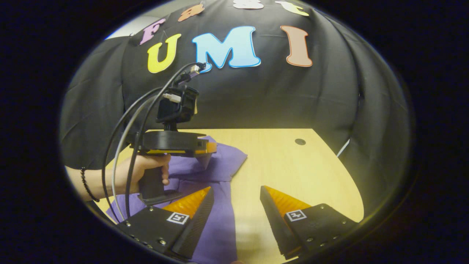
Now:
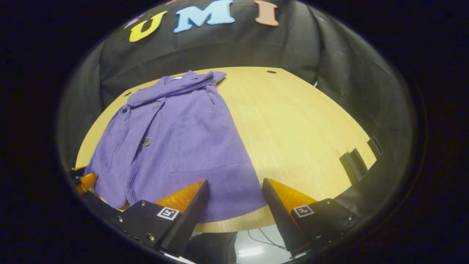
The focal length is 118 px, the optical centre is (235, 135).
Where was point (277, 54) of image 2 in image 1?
[310, 111]
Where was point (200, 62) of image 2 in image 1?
[223, 120]
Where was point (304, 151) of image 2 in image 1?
out of view
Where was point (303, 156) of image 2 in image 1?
out of view
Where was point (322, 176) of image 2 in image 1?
out of view
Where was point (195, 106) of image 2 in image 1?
hidden
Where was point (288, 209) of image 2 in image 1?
on the gripper
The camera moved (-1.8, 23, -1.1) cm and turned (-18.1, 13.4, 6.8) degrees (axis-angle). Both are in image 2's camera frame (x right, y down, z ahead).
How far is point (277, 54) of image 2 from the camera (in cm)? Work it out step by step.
Match in image 1: (310, 111)
Lens distortion: too large to triangulate
Depth by eye ≈ 55.0 cm
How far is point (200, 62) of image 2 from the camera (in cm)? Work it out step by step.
Match in image 1: (223, 120)
Lens distortion: too large to triangulate
Depth by eye ≈ 55.5 cm
